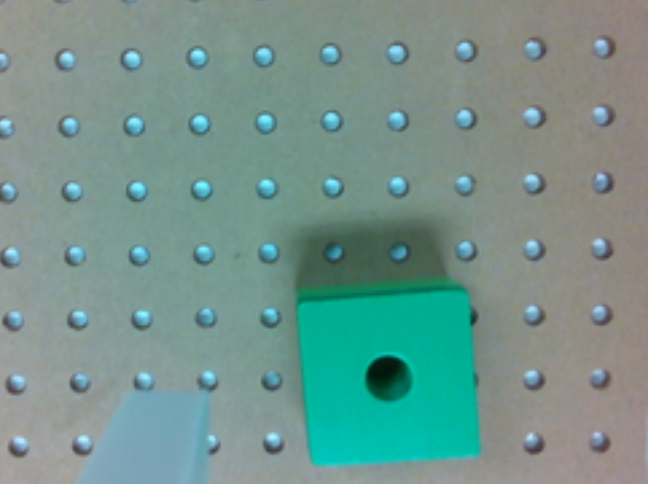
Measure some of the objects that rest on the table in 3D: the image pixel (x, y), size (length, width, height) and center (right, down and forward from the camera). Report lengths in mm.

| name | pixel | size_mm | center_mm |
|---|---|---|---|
| green square block | [388, 367] | [62, 59, 32] | [21, 45, 312] |

